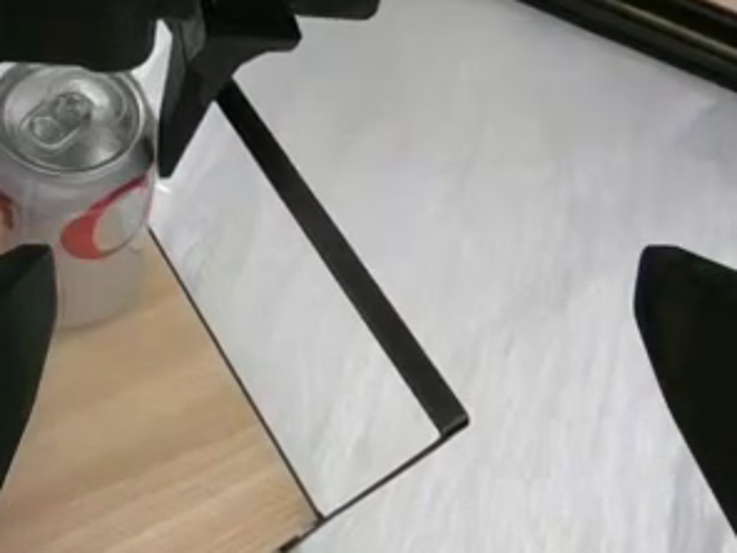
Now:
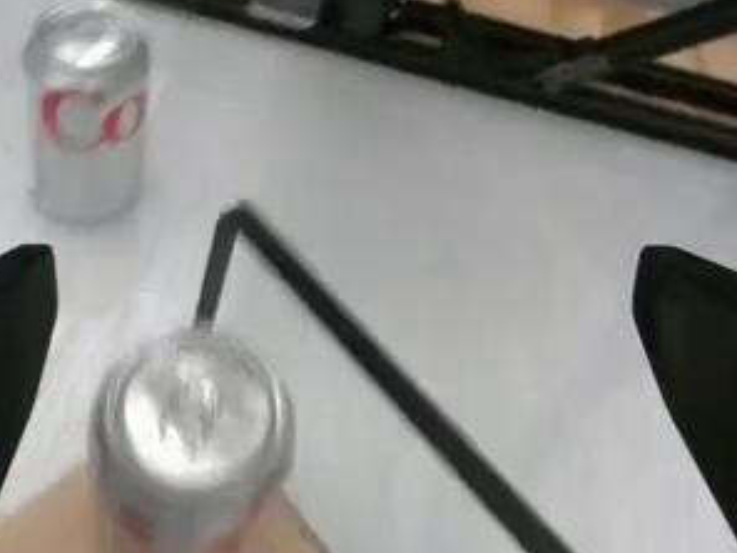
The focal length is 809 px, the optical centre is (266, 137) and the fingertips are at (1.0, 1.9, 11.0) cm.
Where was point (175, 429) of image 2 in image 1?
[49, 121]
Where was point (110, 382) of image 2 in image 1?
out of view
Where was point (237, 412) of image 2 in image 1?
[112, 113]
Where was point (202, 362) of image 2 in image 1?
[88, 77]
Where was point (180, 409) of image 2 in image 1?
[57, 107]
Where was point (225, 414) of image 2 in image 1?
[99, 112]
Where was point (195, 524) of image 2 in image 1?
[53, 201]
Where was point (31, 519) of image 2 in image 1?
out of view
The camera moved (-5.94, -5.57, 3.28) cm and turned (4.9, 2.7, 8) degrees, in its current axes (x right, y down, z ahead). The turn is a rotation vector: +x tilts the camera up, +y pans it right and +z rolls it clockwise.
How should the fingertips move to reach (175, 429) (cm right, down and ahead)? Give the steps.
In image 1: (49, 121)
Lens distortion: small
With the camera's turn undone = (49, 121) rotated by (-4.9, -2.7, -8) degrees = (12, 224)
Shift in y = 224 - 429 = -205 px
Pixels from centre = 224 - 137 = 87 px
Depth = (focal length * move down - pixels from centre * move ahead) / shift = (809 * (-5.57) - 87 * 3.28) / (-205) = (-4506.13 - 285.36) / (-205) = -4791.49 / (-205) = 23.4 cm
Right of the camera = (x - centre x) * depth / focal length = (175 - 266) * 23.4 / 809 = -2.6 cm
Down from the camera = (y - centre y) * depth / focal length = (429 - 137) * 23.4 / 809 = 8.4 cm
From the fingertips = (right, down, depth) - fingertips = (-2.6, 8.4, 23.4) - (1.0, 1.9, 11.0) = (-3.6, 6.5, 12.4) cm
Between the fingers? no
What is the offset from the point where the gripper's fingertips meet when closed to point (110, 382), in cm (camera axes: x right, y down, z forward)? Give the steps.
In image 1: out of view, so can't triangulate
Depth: about 24.9 cm
Right of the camera = (x - centre x) * depth / focal length = (110 - 266) * 24.9 / 809 = -4.8 cm
Down from the camera = (y - centre y) * depth / focal length = (382 - 137) * 24.9 / 809 = 7.5 cm
From the fingertips = (right, down, depth) - fingertips = (-4.8, 7.5, 24.9) - (1.0, 1.9, 11.0) = (-5.8, 5.6, 13.9) cm
Between the fingers? no
